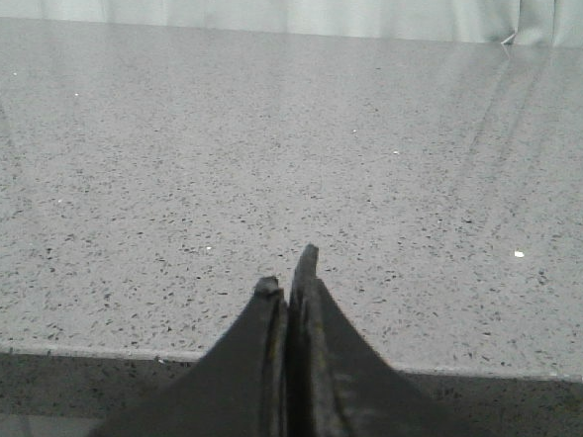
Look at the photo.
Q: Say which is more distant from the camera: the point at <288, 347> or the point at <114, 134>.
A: I think the point at <114, 134>.
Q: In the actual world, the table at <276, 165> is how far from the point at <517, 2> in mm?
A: roughly 577 millimetres
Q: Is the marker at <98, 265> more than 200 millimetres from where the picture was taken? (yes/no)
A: The camera can't see the marker from here.
